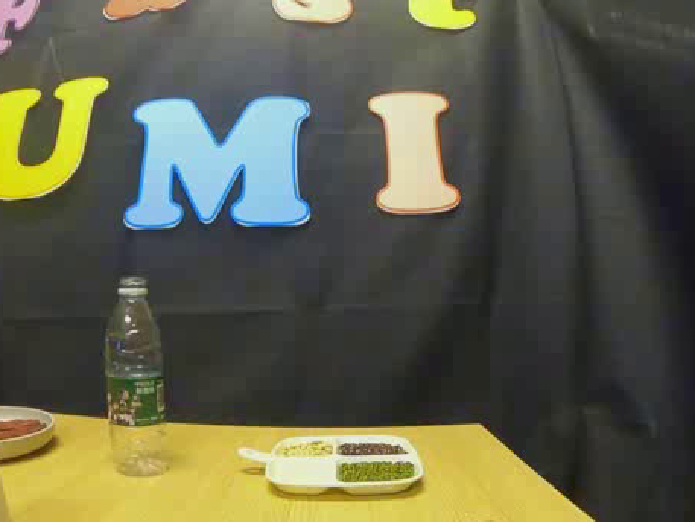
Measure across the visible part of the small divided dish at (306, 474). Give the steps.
Actual size ≈ 15.6 cm
Edges: (262, 464), (422, 464)
Size in the image = 422 − 262 = 160 px
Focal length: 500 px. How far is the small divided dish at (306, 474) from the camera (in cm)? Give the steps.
Depth = focal length × actual size ÷ size in the image = 500 × 15.6 ÷ 160 = 48.8 cm
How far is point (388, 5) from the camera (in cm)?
90.3
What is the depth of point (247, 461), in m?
0.55
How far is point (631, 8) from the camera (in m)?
0.74
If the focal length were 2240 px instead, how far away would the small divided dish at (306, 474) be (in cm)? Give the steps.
Depth = focal length × actual size ÷ size in the image = 2240 × 15.6 ÷ 160 = 218.4 cm
